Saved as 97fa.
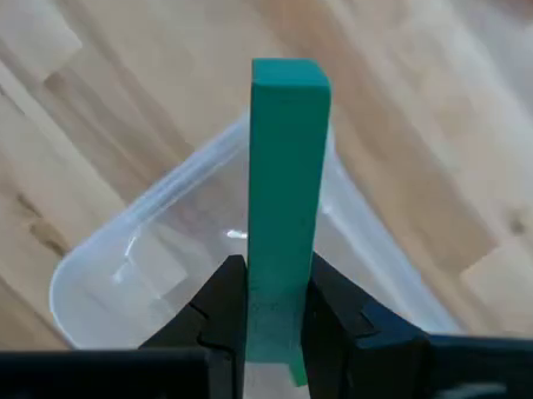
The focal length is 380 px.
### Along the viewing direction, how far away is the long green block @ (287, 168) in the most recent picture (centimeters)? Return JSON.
{"answer_cm": 7.5}

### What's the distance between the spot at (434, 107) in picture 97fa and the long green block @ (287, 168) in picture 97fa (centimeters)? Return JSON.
{"answer_cm": 21.3}

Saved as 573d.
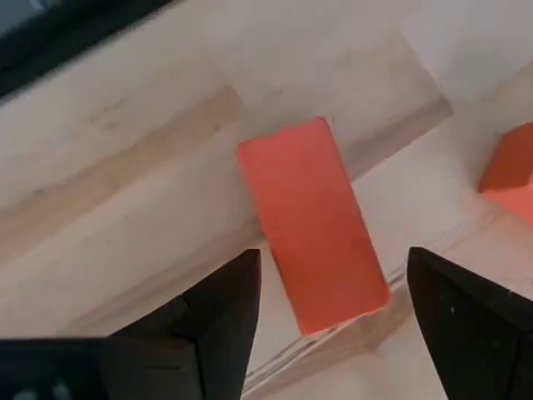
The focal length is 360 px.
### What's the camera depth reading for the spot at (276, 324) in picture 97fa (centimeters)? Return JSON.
{"answer_cm": 8.9}

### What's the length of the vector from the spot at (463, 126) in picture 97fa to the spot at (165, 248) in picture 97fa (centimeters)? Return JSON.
{"answer_cm": 20.7}

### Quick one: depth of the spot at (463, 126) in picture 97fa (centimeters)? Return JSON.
{"answer_cm": 25.9}

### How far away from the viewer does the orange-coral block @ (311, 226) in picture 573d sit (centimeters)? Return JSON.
{"answer_cm": 11.2}

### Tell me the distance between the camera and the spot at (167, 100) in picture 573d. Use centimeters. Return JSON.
{"answer_cm": 14.7}

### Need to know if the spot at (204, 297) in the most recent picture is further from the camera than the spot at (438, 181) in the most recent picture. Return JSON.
{"answer": false}

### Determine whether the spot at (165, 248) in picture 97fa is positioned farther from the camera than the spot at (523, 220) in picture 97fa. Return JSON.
{"answer": false}

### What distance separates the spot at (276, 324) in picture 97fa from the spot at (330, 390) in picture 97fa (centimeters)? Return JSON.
{"answer_cm": 2.5}

